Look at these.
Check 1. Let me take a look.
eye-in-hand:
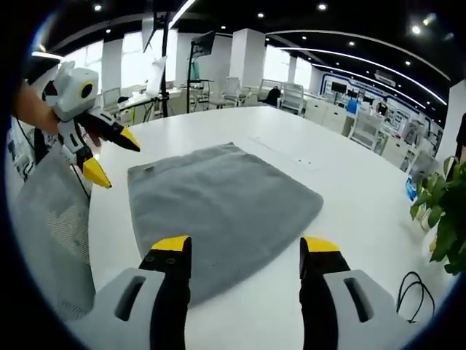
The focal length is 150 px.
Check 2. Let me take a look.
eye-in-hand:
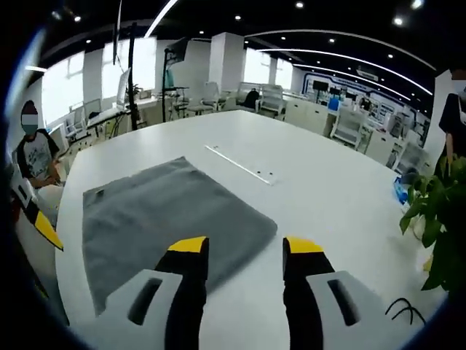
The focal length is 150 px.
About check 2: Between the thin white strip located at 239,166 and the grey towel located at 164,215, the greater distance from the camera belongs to the thin white strip.
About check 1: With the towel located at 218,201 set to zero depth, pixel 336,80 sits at 503.3cm.
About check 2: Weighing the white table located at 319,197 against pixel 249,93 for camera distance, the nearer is the white table located at 319,197.
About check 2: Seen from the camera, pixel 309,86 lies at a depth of 607.0cm.
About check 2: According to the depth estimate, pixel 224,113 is 101.9cm from the camera.
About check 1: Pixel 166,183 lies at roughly 32.1cm from the camera.
